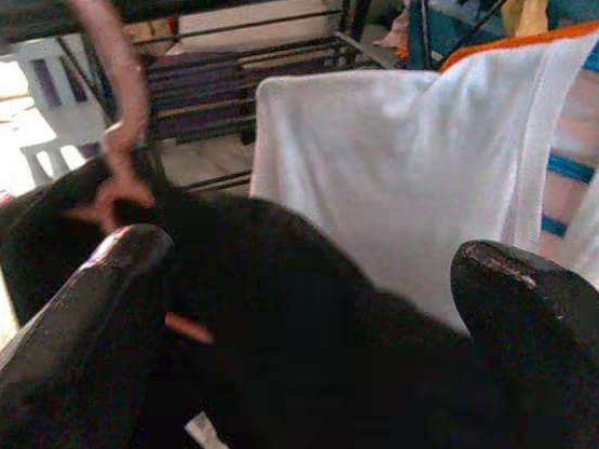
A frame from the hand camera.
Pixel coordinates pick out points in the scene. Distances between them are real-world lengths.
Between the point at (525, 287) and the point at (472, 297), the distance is 0.7in.
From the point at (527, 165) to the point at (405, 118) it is 3.1in.
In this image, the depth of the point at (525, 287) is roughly 3.0in.
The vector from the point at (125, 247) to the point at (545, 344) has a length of 2.9in.
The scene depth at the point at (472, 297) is 3.7in.
